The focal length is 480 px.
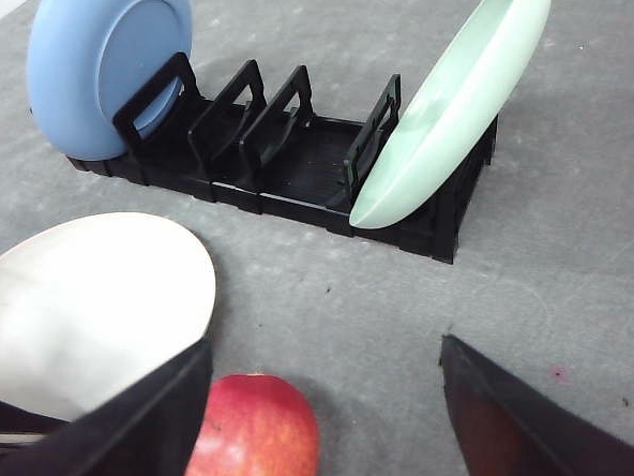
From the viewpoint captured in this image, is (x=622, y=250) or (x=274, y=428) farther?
(x=622, y=250)

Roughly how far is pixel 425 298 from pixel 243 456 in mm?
165

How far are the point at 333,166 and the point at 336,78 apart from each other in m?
0.140

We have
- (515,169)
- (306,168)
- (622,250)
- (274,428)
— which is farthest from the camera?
(306,168)

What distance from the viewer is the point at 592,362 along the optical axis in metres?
0.287

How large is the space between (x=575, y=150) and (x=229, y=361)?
0.317 meters

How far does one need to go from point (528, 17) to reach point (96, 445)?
0.245 meters

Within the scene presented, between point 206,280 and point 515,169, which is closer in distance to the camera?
point 206,280

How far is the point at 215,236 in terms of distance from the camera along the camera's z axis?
1.360ft

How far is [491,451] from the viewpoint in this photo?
9.5cm

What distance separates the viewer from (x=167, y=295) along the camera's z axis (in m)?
0.384

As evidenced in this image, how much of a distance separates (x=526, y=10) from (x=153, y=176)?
345mm

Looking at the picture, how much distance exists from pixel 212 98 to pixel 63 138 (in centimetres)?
18.4

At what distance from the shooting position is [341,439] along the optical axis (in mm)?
292

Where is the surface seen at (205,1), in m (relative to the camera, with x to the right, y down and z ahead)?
(-0.160, -0.339, 0.700)

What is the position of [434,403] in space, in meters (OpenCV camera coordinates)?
(0.071, 0.100, 0.293)

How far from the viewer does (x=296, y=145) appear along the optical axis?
458mm

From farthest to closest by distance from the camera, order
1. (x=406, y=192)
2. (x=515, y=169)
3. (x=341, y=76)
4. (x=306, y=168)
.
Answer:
1. (x=341, y=76)
2. (x=306, y=168)
3. (x=515, y=169)
4. (x=406, y=192)

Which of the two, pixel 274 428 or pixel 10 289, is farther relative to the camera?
pixel 10 289

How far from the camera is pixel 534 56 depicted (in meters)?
0.481

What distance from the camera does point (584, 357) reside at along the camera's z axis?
11.43 inches

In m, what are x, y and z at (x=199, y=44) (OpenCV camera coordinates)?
(-0.150, -0.248, 0.625)

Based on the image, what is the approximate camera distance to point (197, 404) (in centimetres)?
11.2
